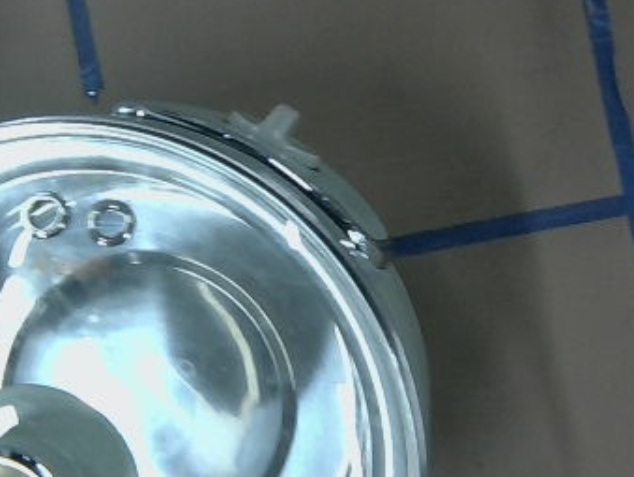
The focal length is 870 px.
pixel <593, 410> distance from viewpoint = 41.4 cm
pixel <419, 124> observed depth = 41.5 cm
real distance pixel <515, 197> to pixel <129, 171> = 19.2 cm
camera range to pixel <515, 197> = 41.3 cm
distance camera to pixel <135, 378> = 38.8 cm
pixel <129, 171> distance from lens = 30.6 cm
